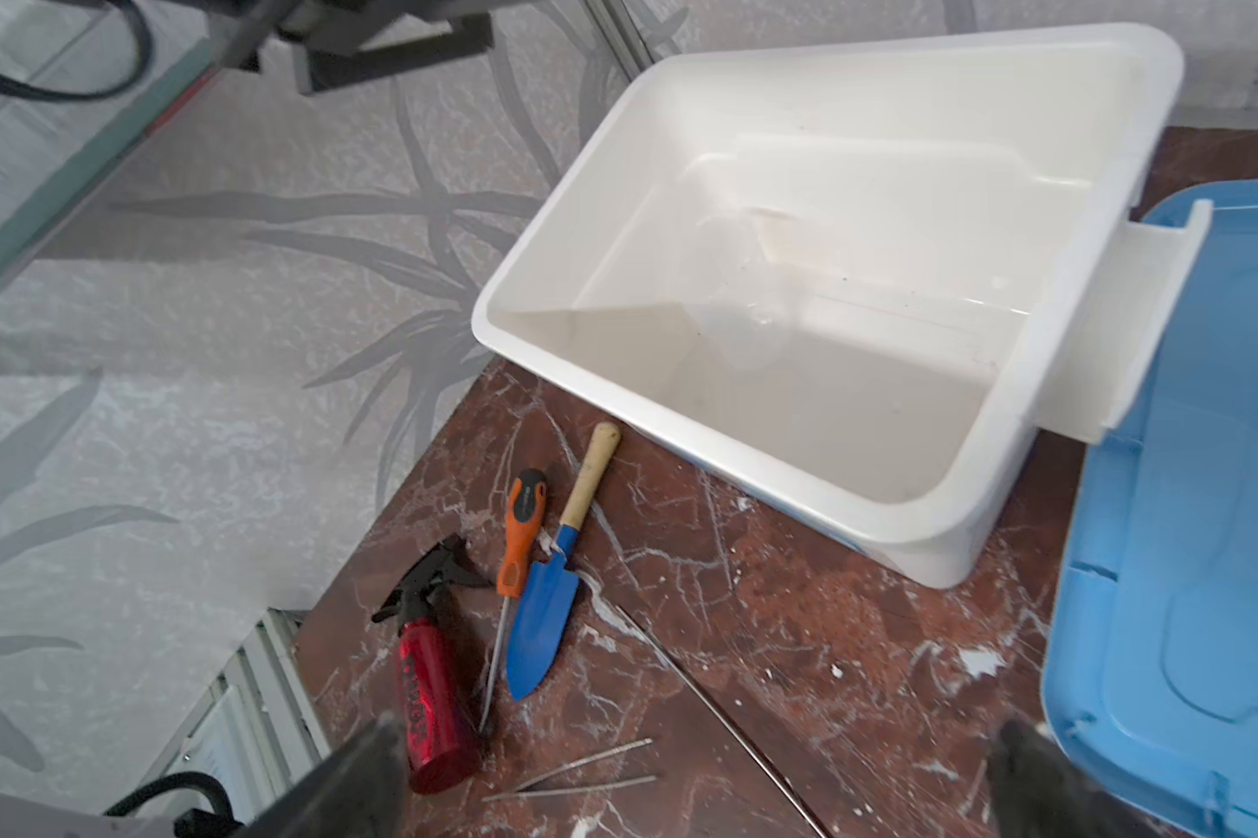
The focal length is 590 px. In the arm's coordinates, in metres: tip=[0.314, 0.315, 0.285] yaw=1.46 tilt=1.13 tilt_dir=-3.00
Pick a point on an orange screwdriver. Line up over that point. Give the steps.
Orange screwdriver: pixel (527, 495)
Going straight down, the gripper lands at: (935, 806)
Gap right in the picture ≈ -0.274 m
Gap up in the picture ≈ 0.214 m
Picture right, in the arm's axes = (cos(yaw), sin(yaw)) = (cos(1.46), sin(1.46)) = (0.111, 0.994)
Picture up, in the arm's axes = (-sin(yaw), cos(yaw)) = (-0.994, 0.111)
Move = gap right × picture right + gap up × picture up = -0.274 × (0.111, 0.994) + 0.214 × (-0.994, 0.111) = (-0.243, -0.249) m
Target = tip + move = (0.314, 0.315) + (-0.243, -0.249) = (0.071, 0.066) m
Distance to move = √((-0.243)² + (-0.249)²) = 0.348 m
Lined up to begin with (within 0.02 m)? 0.348 ≥ 0.02, so no
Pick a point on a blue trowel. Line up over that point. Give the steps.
Blue trowel: pixel (550, 592)
Going straight down, the gripper lands at: (935, 806)
Gap right in the picture ≈ -0.253 m
Gap up in the picture ≈ 0.139 m
Picture right, in the arm's axes = (cos(yaw), sin(yaw)) = (cos(1.46), sin(1.46)) = (0.111, 0.994)
Picture up, in the arm's axes = (-sin(yaw), cos(yaw)) = (-0.994, 0.111)
Move = gap right × picture right + gap up × picture up = -0.253 × (0.111, 0.994) + 0.139 × (-0.994, 0.111) = (-0.166, -0.236) m
Target = tip + move = (0.314, 0.315) + (-0.166, -0.236) = (0.148, 0.079) m
Distance to move = √((-0.166)² + (-0.236)²) = 0.289 m
Lined up to begin with (within 0.02 m)? 0.289 ≥ 0.02, so no
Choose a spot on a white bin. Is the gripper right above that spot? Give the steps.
White bin: pixel (833, 267)
Going straight down, the gripper lands at: (935, 806)
Gap right in the picture ≈ 0.006 m (measured in the arm's xy plane; from this camera angle, the point appears left of the landing spot)
Gap up in the picture ≈ 0.347 m
Picture right, in the arm's axes = (cos(yaw), sin(yaw)) = (cos(1.46), sin(1.46)) = (0.111, 0.994)
Picture up, in the arm's axes = (-sin(yaw), cos(yaw)) = (-0.994, 0.111)
Move = gap right × picture right + gap up × picture up = 0.006 × (0.111, 0.994) + 0.347 × (-0.994, 0.111) = (-0.344, 0.044) m
Target = tip + move = (0.314, 0.315) + (-0.344, 0.044) = (-0.030, 0.359) m
Distance to move = √((-0.344)² + 0.044²) = 0.347 m
Lined up (within 0.02 m)? 0.347 ≥ 0.02, so no
